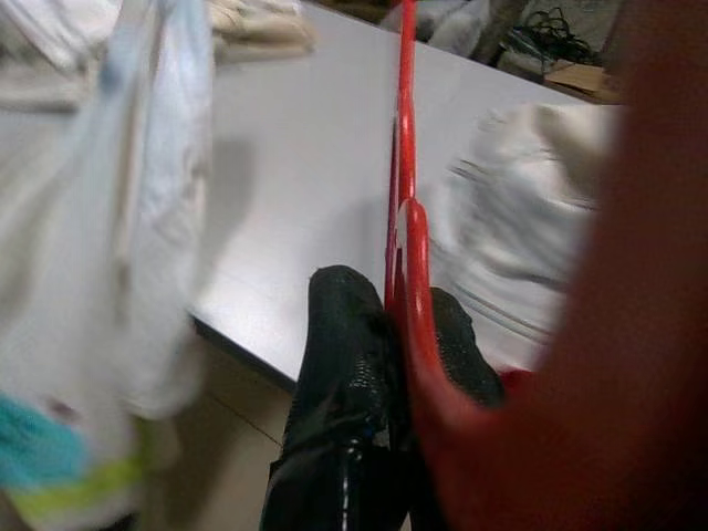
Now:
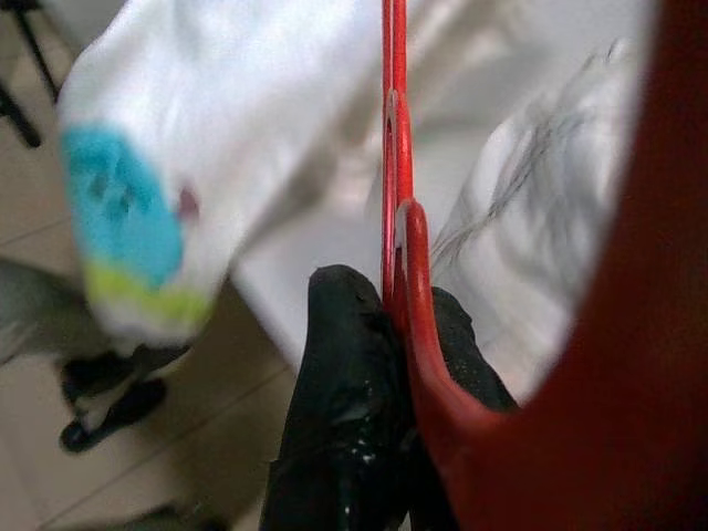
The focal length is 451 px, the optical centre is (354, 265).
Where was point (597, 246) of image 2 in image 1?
[576, 259]
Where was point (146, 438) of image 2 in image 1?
out of view
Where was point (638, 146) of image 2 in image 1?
on the gripper
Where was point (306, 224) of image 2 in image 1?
hidden
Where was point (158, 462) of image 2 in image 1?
out of view
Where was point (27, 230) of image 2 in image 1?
out of view
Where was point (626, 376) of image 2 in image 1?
on the gripper
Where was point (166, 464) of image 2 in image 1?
out of view
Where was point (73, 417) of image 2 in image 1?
out of view
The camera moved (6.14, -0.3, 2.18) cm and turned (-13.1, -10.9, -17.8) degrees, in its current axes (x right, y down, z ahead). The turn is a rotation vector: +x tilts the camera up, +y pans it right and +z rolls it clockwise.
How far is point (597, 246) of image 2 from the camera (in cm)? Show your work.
Match in image 1: (576, 259)
Lens distortion: small
Without the rotation = (576, 259) rotated by (13.1, 10.9, 17.8) degrees = (704, 241)
Disparity in x = 704 − 597 = 107 px
Pixels from centre = 704 − 354 = 350 px
Depth = (focal length × move right − pixels from centre × move ahead) ÷ disparity = (451 × 6.14 − 350 × 2.18) ÷ 107 = (2769.14 − 763) ÷ 107 = 2006.14 ÷ 107 = 18.7 cm
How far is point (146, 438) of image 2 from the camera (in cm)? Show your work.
Match in image 1: out of view, so can't triangulate
Depth ≈ 83.4 cm
